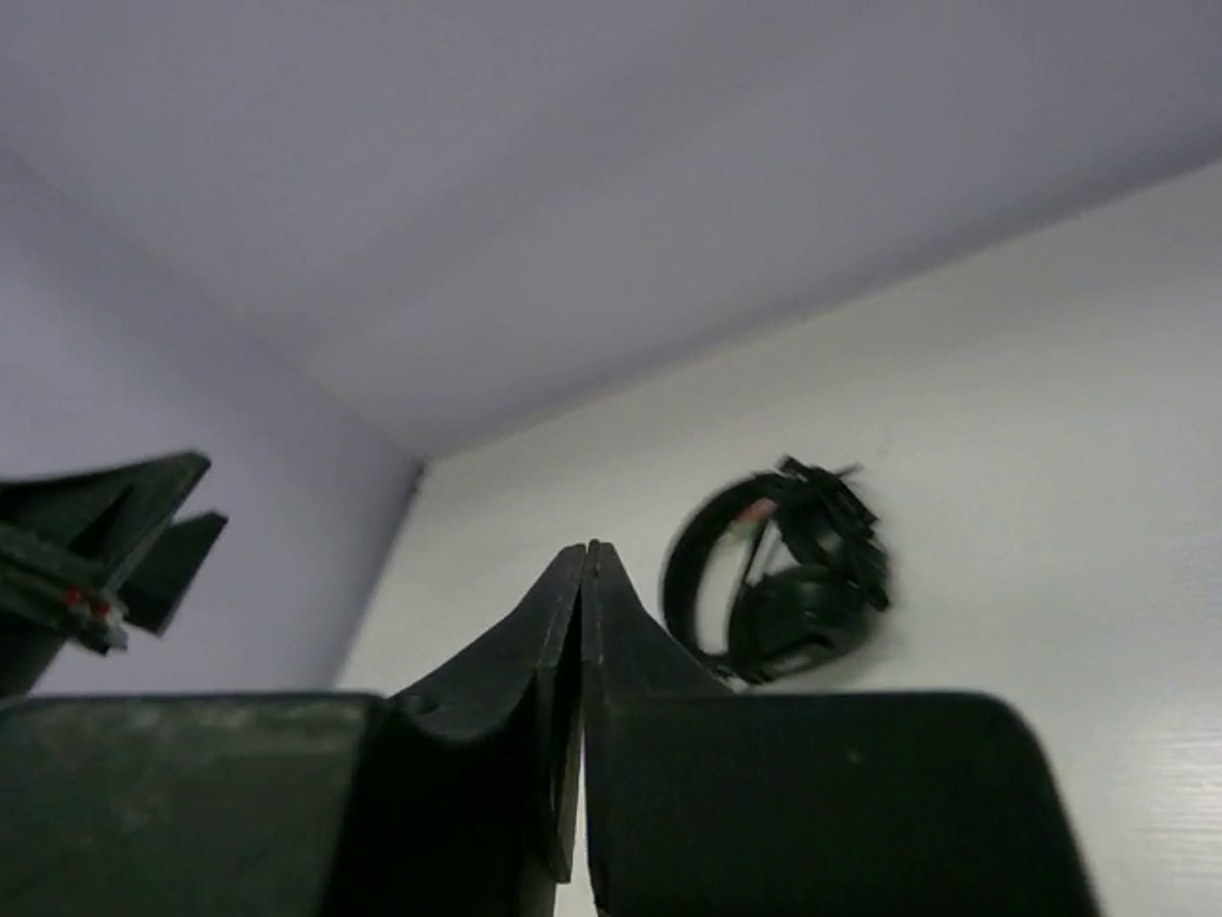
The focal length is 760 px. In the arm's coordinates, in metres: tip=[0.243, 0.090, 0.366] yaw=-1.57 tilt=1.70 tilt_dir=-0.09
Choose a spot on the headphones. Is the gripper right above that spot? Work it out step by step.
Headphones: at (795, 619)
Where the gripper would land: below the image
Error right in the image ~ -0.067 m
Error up in the image ~ 0.187 m
Image right, in the arm's axes = (cos(yaw), sin(yaw)) = (cos(-1.57), sin(-1.57)) = (0.001, -1.000)
Image up, in the arm's axes = (-sin(yaw), cos(yaw)) = (1.000, 0.001)
Move = error right * image right + error up * image up = -0.067 * (0.001, -1.000) + 0.187 * (1.000, 0.001) = (0.187, 0.067) m
New position = tip + move = (0.243, 0.090) + (0.187, 0.067) = (0.430, 0.157) m
Length of the move = sqrt(0.187**2 + 0.067**2) = 0.199 m
Lined up (within 0.02 m)? 0.199 >= 0.02, so no
